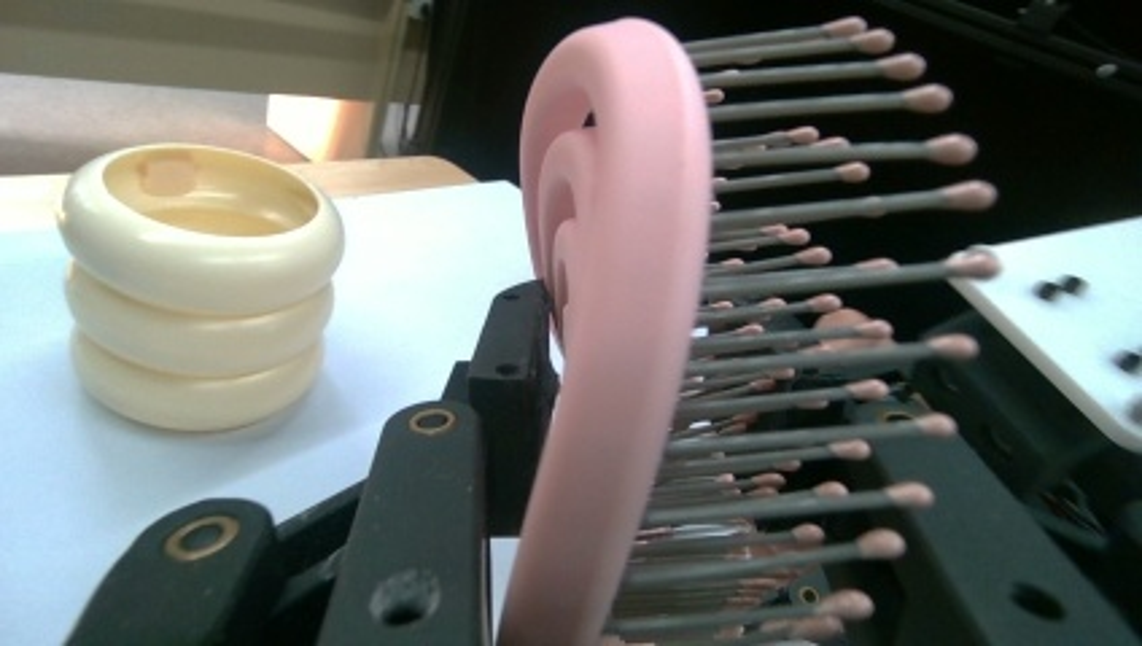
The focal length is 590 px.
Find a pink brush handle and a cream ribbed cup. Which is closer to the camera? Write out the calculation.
Pink brush handle: at (596, 464), depth ≈ 5.1 cm
Cream ribbed cup: at (195, 300), depth ≈ 21.8 cm
Depths: 5.1 < 21.8
Closer: pink brush handle
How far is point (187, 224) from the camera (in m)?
0.275
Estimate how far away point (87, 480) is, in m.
0.228
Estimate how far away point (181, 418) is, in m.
0.248
